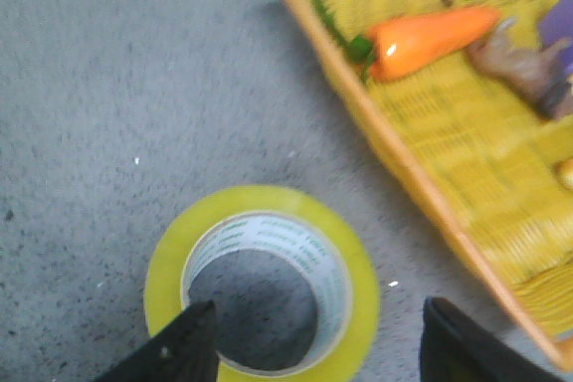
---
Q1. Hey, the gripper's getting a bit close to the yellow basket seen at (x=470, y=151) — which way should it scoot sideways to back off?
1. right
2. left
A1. 2

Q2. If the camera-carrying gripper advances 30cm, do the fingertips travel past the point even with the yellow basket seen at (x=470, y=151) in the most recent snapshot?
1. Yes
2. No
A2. 1

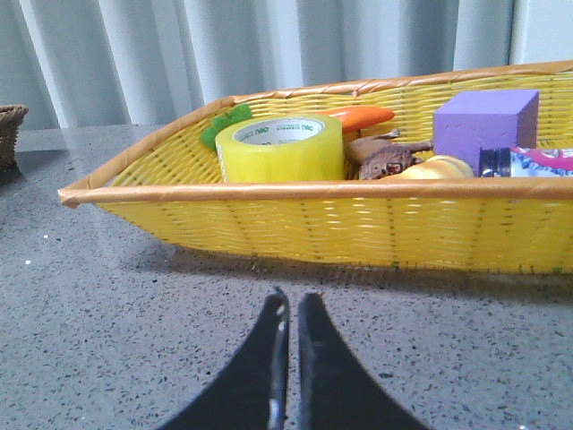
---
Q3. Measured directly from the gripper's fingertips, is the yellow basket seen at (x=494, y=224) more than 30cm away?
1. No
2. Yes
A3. 1

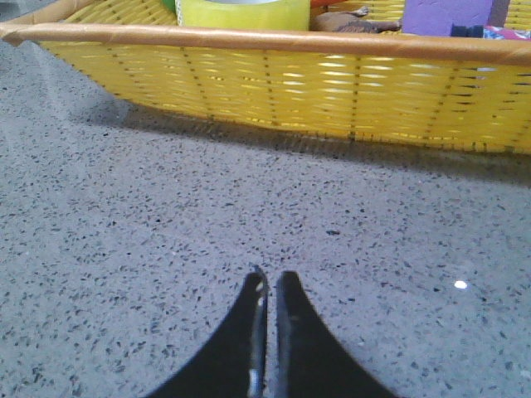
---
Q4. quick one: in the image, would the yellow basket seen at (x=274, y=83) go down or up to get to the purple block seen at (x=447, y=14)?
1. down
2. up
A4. 2

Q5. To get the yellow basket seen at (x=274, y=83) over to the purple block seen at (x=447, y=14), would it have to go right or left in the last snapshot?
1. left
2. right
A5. 2

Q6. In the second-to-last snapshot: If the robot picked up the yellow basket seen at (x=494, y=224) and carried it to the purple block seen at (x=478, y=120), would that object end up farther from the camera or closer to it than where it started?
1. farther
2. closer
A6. 1

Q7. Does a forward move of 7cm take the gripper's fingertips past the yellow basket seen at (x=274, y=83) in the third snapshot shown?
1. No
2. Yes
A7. 1

